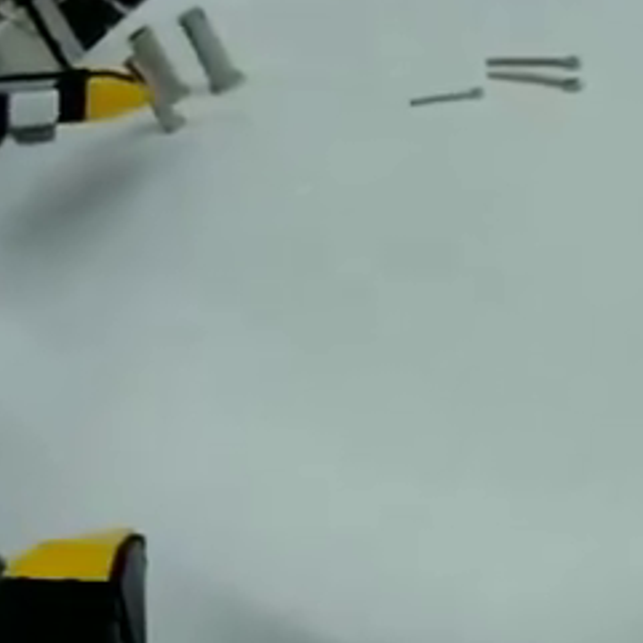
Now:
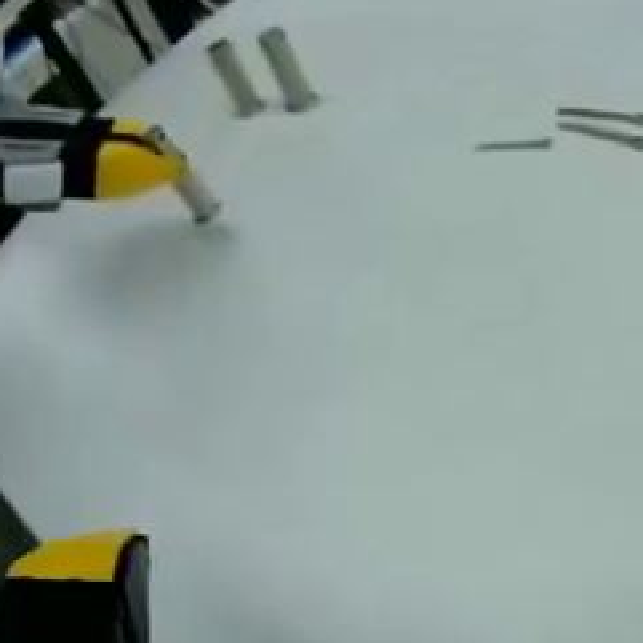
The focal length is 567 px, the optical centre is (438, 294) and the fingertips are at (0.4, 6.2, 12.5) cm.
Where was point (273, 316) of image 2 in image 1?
[222, 287]
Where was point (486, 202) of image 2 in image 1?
[424, 155]
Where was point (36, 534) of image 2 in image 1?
out of view
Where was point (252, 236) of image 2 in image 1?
[193, 214]
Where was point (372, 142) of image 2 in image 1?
[303, 110]
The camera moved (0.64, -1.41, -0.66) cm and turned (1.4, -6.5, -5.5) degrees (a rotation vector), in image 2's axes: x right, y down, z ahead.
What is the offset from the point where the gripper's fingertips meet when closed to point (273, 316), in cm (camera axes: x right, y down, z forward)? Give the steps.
Match in image 1: (222, 287)
Lens distortion: small
Without the rotation = (222, 287) rotated by (-1.4, 6.5, 5.5) degrees = (294, 284)
Shift in y = 284 - 316 = -32 px
Pixels from centre = 284 - 294 = -10 px
Depth = (focal length * move down - pixels from centre * move ahead) / shift = (567 * (-1.41) - (-10) * (-0.66)) / (-32) = (-799.47 - 6.6) / (-32) = -806.07 / (-32) = 25.2 cm
Right of the camera: about -7.6 cm
Down from the camera: about 1.0 cm
From the fingertips = (right, down, depth) - fingertips = (-7.6, 1.0, 25.2) - (0.4, 6.2, 12.5) = (-8.0, -5.2, 12.7) cm
Would closing now pinch that exact spot? no
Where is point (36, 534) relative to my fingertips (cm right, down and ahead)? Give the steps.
Match in image 1: out of view, so can't triangulate
Estimated depth: about 20.9 cm
Right of the camera: about -19.9 cm
Down from the camera: about 11.9 cm
From the fingertips = (right, down, depth) - fingertips = (-19.9, 11.9, 20.9) - (0.4, 6.2, 12.5) = (-20.3, 5.7, 8.4) cm
Would closing now pinch that exact spot? no
